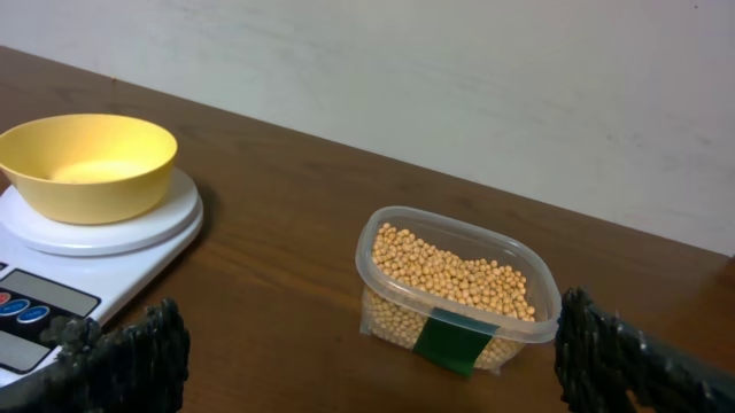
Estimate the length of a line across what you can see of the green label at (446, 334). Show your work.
True span ≈ 4.6 cm
Endpoints: (425, 324), (480, 352)
Span in the image = √((480 - 425)² + (352 - 324)²) = 62 px
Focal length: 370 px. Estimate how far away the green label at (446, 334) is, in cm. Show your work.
Depth = focal length · true span / span in the image = 370 · 4.6 / 62 = 27.5 cm
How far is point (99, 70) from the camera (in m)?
0.623
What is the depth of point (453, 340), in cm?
27.3
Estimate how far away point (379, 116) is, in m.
0.582
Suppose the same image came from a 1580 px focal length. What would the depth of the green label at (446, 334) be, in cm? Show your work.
Depth = focal length · true span / span in the image = 1580 · 4.6 / 62 = 117.2 cm
